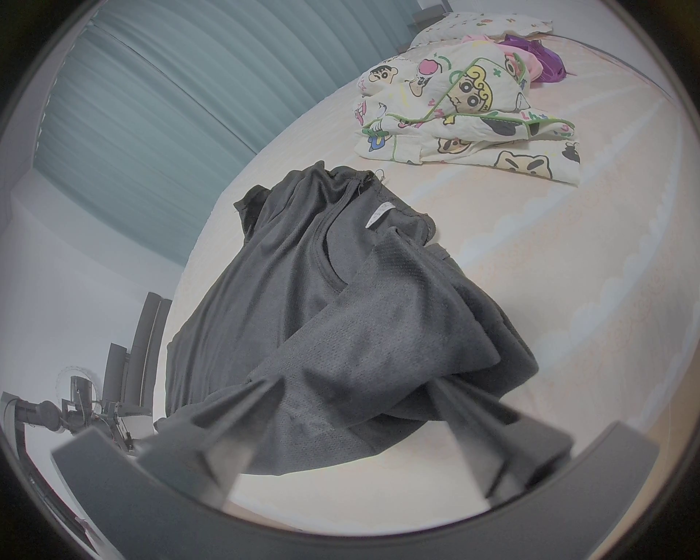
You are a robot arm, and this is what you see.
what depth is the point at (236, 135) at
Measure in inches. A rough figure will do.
About 42 inches.
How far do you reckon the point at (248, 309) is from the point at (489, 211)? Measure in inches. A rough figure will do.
About 10 inches.
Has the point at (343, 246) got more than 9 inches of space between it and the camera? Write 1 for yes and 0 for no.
0
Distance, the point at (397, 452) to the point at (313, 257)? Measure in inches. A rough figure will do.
About 7 inches.
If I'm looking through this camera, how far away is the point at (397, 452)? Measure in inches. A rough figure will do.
About 3 inches.
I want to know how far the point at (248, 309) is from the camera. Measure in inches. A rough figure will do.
About 8 inches.
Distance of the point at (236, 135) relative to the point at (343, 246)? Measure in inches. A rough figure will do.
About 64 inches.
